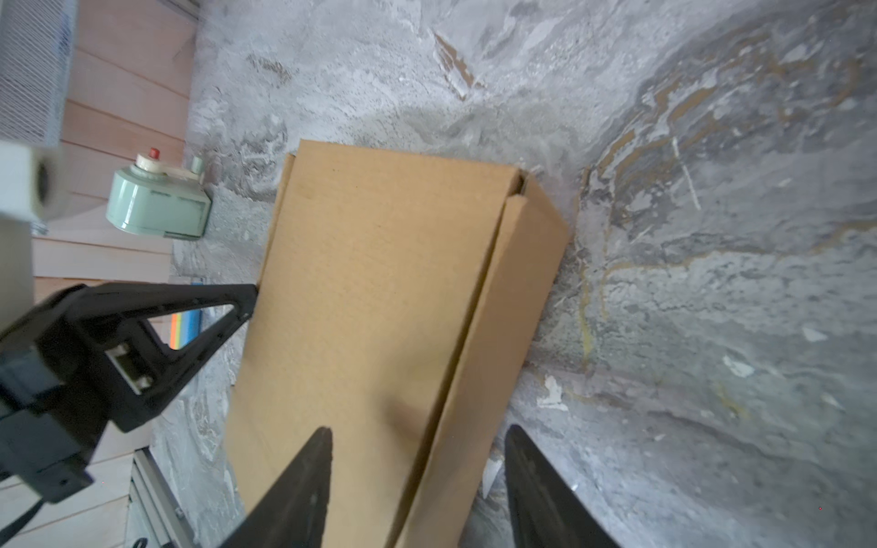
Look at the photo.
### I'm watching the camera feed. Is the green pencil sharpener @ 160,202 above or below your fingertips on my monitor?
above

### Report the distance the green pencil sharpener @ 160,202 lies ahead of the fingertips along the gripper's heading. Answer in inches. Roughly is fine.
approximately 11 in

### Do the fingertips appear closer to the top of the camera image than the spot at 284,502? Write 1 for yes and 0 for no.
1

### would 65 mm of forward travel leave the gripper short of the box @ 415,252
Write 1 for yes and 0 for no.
0

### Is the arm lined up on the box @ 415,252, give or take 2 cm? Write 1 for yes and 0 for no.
0

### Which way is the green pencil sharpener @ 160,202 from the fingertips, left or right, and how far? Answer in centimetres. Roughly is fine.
left by 29 cm

